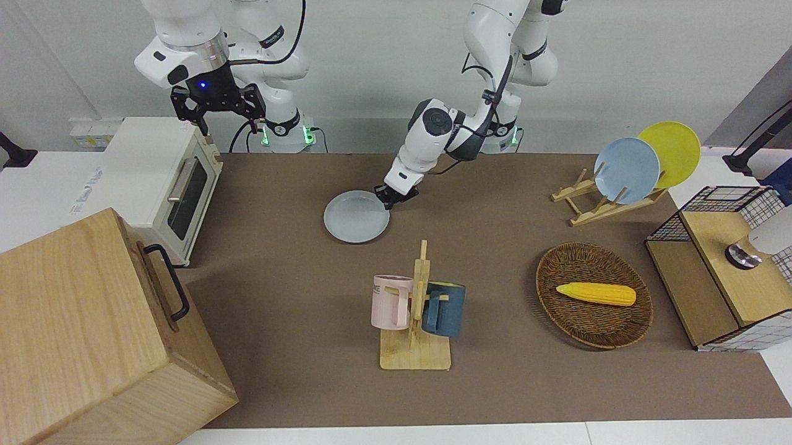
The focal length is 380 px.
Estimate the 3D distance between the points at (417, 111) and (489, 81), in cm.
17.6
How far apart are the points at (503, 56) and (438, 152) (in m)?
0.253
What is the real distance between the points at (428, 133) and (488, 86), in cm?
20.1
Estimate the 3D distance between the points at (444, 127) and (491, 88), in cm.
16.3
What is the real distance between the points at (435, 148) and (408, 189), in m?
0.119
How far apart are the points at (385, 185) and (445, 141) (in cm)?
23.5
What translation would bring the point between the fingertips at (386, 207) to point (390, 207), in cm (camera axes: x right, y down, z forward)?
1.3, 0.1, -1.8
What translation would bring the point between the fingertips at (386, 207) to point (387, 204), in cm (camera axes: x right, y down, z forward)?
0.2, -0.6, -2.4
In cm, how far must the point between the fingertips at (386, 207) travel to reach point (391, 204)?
3.1
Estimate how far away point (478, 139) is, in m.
0.883
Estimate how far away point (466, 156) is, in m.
0.908
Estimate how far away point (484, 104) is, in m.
0.874
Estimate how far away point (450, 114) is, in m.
0.883
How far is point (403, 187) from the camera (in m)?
0.887
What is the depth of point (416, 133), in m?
0.820
